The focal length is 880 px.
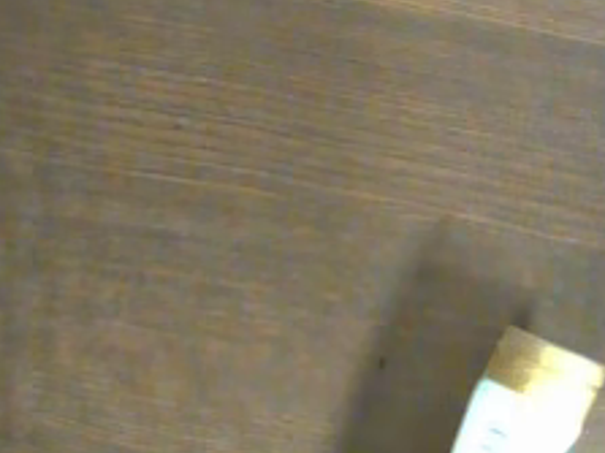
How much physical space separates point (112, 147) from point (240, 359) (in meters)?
0.119

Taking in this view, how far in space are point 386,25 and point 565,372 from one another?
18.9 cm

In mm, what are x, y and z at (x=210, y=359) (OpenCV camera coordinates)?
(-44, 63, 418)

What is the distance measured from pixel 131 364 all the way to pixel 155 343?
0.015 m

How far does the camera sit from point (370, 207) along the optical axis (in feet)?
1.421

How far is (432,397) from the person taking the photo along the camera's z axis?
42.6 centimetres

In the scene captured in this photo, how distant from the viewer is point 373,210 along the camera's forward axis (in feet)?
1.421

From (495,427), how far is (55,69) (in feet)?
0.873

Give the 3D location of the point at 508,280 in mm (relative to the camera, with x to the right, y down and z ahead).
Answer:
(101, 27, 435)

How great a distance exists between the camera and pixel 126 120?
1.401ft

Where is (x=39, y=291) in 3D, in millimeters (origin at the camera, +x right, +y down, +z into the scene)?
(-124, 31, 415)

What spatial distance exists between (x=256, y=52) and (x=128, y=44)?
0.206 ft

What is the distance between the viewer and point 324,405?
0.421m

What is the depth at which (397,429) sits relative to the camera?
0.423 m

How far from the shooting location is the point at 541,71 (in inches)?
17.65

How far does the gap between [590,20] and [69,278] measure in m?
0.293

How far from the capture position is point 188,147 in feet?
1.405

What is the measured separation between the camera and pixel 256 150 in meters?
0.431
